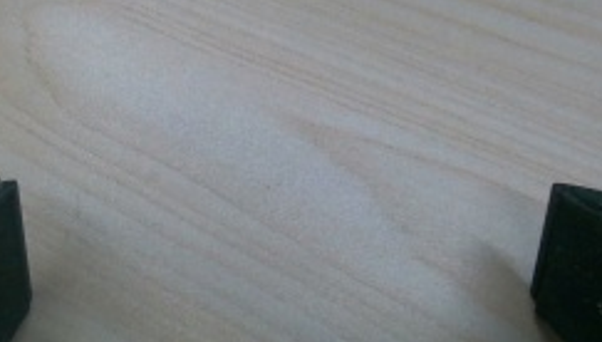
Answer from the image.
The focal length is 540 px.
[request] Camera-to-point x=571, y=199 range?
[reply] Approximately 82 mm.
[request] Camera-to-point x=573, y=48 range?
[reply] Approximately 134 mm.
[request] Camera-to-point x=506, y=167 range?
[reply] Approximately 118 mm.
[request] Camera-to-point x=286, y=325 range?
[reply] Approximately 99 mm.
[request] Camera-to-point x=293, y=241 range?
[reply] Approximately 106 mm.
